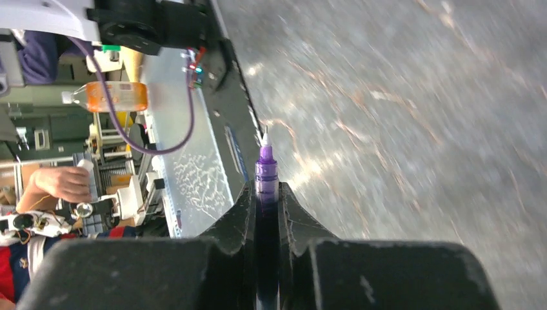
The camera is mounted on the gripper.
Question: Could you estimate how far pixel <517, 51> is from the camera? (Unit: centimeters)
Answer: 13.3

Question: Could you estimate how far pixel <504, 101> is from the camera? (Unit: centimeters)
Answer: 14.0

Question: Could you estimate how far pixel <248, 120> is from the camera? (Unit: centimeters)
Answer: 35.1

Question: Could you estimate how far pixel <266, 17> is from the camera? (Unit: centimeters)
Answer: 29.8

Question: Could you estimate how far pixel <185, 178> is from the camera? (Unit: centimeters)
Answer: 59.1

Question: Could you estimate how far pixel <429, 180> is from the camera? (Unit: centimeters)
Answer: 17.5

